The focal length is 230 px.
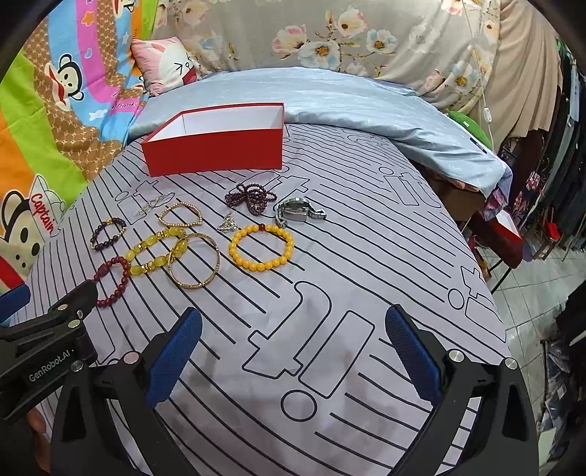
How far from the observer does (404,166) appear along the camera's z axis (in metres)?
0.38

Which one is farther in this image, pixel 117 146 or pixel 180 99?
pixel 180 99

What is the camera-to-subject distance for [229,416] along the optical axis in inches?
4.95

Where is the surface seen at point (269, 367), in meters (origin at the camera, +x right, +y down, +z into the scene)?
(-0.019, 0.092, 0.155)

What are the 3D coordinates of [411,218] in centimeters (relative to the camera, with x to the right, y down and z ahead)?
(15.7, -3.8, 27.4)

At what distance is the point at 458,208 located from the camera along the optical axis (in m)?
0.59

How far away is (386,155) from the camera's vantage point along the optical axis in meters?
0.40

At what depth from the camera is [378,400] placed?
0.14 metres

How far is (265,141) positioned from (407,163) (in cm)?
28.9

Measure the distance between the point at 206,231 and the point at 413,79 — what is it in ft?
4.39

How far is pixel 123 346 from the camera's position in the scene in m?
0.15

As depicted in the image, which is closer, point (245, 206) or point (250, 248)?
point (250, 248)

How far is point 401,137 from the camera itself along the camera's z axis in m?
0.49

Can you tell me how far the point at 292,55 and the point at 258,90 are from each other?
0.57 metres

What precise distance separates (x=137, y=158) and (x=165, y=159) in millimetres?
153

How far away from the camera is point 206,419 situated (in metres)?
0.12

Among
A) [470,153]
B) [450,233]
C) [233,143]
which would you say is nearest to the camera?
[450,233]

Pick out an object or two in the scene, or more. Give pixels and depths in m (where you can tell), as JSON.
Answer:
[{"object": "blue duvet", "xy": [348, 102], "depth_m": 0.581}, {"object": "silver watch", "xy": [300, 212], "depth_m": 0.260}, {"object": "purple bead strand", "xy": [250, 197]}, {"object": "orange bead bracelet", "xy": [260, 247]}]
